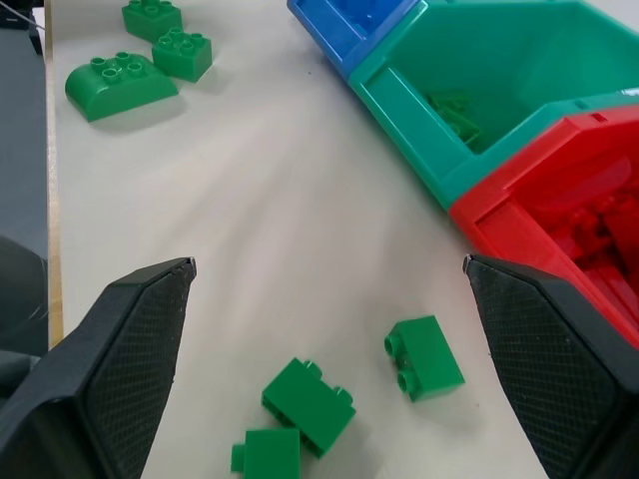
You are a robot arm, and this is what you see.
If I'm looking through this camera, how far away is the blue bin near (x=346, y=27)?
10.6 inches
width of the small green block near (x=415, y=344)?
0.9 inches
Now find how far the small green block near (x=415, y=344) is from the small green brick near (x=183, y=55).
9.4 inches
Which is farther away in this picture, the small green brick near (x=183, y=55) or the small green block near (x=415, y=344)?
the small green brick
